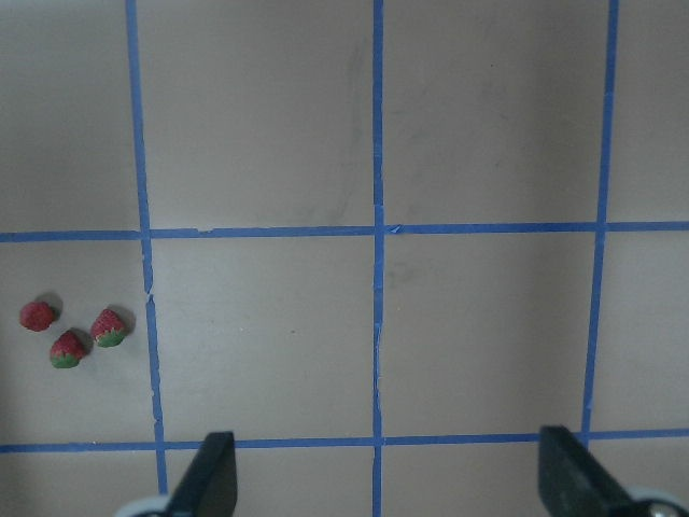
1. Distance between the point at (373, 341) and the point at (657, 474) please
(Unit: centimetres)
Approximately 38.6 cm.
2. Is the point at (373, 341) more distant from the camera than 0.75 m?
no
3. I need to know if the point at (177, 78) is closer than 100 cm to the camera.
yes
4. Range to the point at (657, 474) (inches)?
It's roughly 23.8 in from the lens.
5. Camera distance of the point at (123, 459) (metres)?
Depth: 0.591 m.
